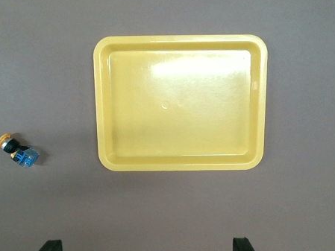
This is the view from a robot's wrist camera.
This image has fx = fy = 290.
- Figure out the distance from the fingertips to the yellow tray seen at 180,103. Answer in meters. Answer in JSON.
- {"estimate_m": 0.449}
